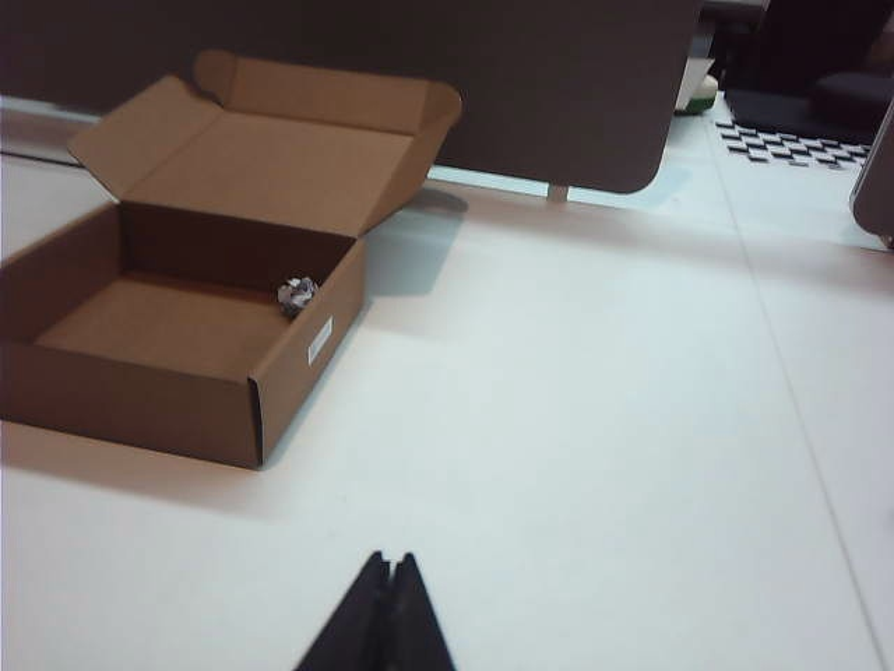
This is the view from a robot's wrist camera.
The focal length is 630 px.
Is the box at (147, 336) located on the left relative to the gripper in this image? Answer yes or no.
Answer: yes
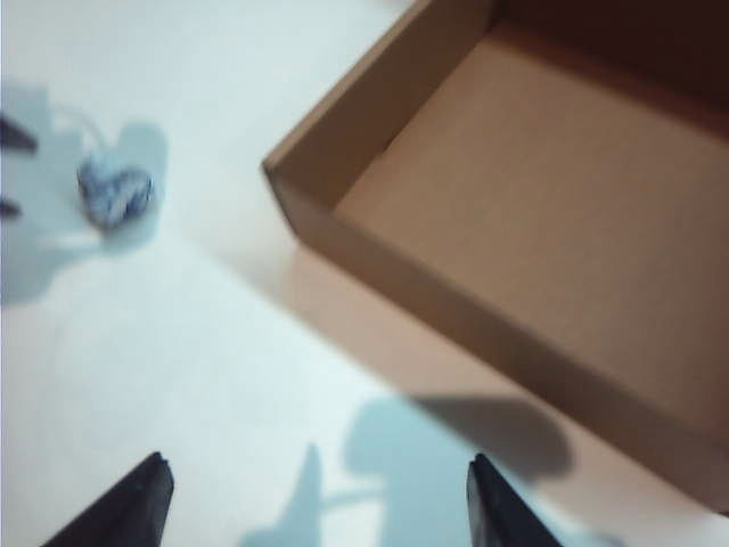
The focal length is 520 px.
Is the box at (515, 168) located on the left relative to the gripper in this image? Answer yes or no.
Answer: no
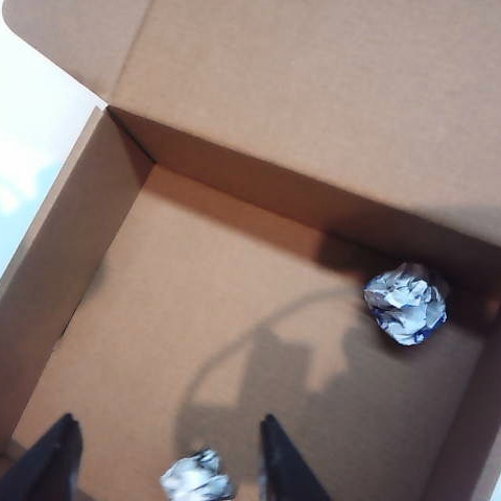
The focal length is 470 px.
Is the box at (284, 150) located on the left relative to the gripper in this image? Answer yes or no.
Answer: no
